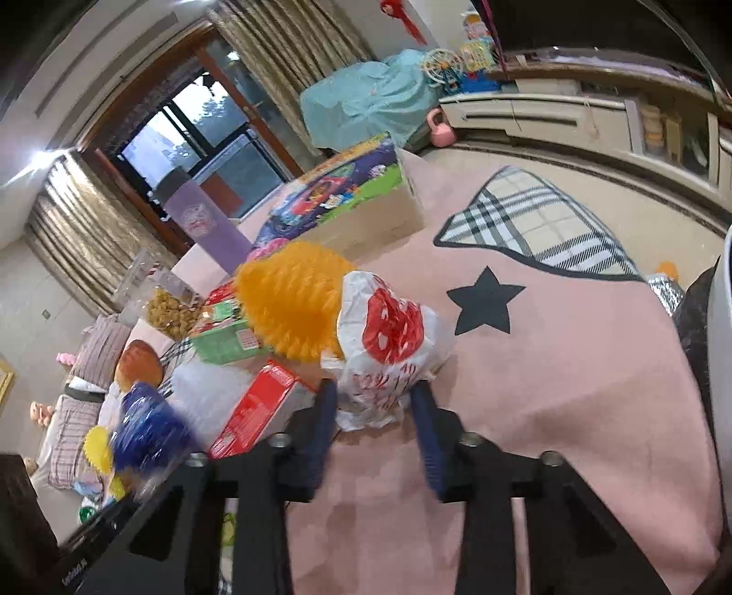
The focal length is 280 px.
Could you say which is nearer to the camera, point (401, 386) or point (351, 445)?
point (401, 386)

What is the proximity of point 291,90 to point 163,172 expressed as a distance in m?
2.279

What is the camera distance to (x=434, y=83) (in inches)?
48.40

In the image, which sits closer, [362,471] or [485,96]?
[362,471]

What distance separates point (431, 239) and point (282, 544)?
20.2 centimetres

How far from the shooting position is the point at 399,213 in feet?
0.712

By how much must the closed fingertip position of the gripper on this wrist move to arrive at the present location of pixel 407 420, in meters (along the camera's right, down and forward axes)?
(0.016, 0.015, 0.001)

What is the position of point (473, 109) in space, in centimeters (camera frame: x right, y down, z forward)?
(54.9, -110.7, 115.2)

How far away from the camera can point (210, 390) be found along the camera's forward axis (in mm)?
157

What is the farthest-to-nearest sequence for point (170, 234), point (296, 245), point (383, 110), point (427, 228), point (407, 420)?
point (170, 234) → point (383, 110) → point (427, 228) → point (296, 245) → point (407, 420)

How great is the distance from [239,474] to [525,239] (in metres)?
0.189

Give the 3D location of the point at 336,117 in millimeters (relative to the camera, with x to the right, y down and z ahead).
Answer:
(-241, -1347, 1574)

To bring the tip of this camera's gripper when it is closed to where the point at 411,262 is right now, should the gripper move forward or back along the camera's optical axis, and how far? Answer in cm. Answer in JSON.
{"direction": "forward", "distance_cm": 7.0}

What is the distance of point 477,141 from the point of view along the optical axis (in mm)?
1353

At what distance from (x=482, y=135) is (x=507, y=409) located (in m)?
1.694

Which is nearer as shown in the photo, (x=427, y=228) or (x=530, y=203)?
(x=530, y=203)

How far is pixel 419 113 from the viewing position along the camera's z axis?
135.5 centimetres

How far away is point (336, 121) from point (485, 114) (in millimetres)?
1013

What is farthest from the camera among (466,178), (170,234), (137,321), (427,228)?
(170,234)

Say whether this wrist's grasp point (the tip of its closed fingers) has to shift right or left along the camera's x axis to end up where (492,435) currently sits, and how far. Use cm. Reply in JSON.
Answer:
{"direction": "right", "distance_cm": 5.0}

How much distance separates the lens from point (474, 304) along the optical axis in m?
0.151

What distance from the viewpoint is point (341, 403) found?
0.117m

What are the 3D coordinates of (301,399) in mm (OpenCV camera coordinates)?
(-33, 40, 126)

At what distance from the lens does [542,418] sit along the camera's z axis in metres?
0.096

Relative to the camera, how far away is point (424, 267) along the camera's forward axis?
190 millimetres

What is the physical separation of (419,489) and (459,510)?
2.1 centimetres

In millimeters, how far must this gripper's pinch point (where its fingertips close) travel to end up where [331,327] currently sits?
37
